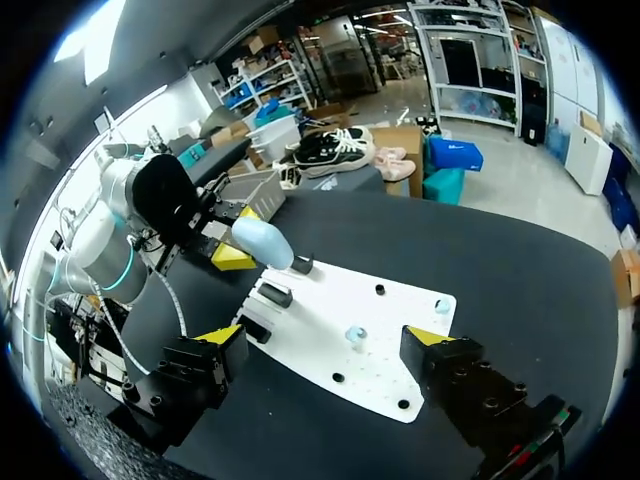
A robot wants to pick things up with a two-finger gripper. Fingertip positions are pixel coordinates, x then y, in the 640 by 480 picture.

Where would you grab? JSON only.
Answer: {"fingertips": [[342, 330], [371, 340]]}

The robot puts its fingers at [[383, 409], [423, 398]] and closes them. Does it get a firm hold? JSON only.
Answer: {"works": false, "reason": "slips"}

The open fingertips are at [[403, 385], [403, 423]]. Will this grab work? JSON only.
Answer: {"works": true}

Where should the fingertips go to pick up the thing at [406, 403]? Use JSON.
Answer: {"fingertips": [[399, 394], [408, 414]]}

